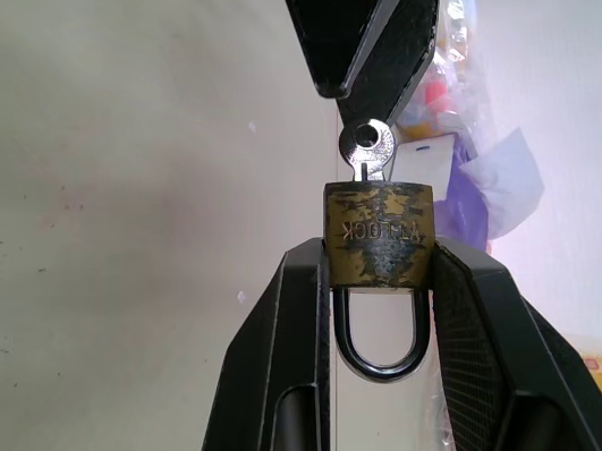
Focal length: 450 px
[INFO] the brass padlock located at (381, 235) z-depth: 9.5cm
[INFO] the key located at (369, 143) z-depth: 10.6cm
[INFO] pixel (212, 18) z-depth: 21.2cm
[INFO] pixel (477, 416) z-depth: 6.6cm
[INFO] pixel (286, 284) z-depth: 7.8cm
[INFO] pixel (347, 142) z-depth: 10.6cm
